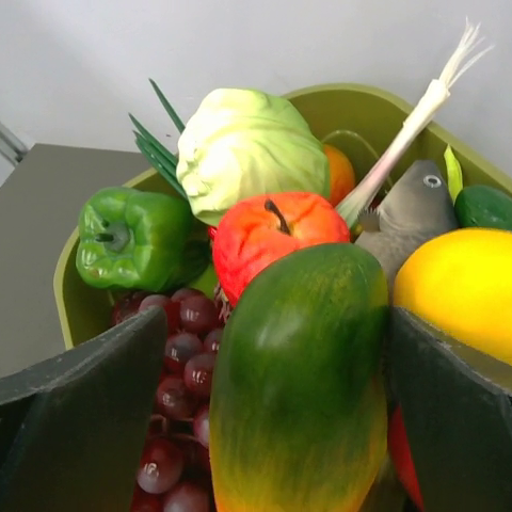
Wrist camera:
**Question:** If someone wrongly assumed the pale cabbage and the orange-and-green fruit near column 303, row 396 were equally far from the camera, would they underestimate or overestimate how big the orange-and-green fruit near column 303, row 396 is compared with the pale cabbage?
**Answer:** overestimate

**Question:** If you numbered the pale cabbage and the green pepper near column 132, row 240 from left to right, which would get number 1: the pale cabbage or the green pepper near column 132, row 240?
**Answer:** the green pepper

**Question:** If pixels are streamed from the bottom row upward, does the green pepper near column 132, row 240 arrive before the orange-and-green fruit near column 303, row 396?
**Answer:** no

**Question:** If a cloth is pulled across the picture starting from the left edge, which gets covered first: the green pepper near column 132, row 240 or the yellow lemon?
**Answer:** the green pepper

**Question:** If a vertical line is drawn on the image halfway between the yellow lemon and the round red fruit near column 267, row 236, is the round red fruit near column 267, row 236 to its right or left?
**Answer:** left

